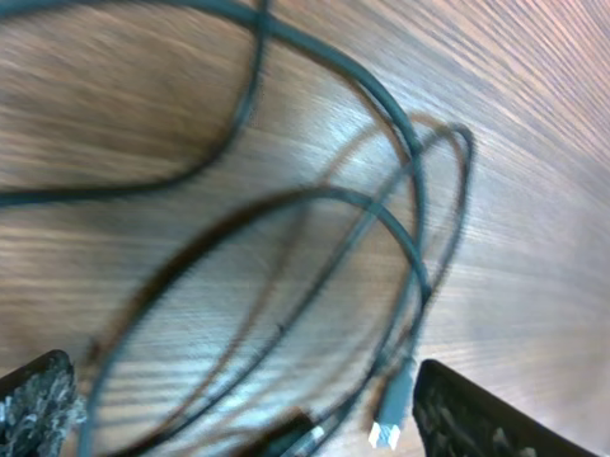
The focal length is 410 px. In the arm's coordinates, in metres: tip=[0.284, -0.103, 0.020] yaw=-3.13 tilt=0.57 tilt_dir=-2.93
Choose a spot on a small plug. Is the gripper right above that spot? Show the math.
Small plug: pixel (397, 395)
Going straight down, the gripper lands at: (183, 306)
Error right in the image ≈ 0.115 m
Error up in the image ≈ -0.088 m
Image right, in the arm's axes = (cos(yaw), sin(yaw)) = (cos(-3.13), sin(-3.13)) = (-1.000, -0.012)
Image up, in the arm's axes = (-sin(yaw), cos(yaw)) = (0.012, -1.000)
Move = error right × image right + error up × image up = 0.115 × (-1.000, -0.012) + (-0.088) × (0.012, -1.000) = (-0.116, 0.087) m
Target = tip + move = (0.284, -0.103) + (-0.116, 0.087) = (0.168, -0.016) m
Length of the move = √((-0.116)² + 0.087²) = 0.145 m
Lined up (within 0.02 m)? 0.145 ≥ 0.02, so no
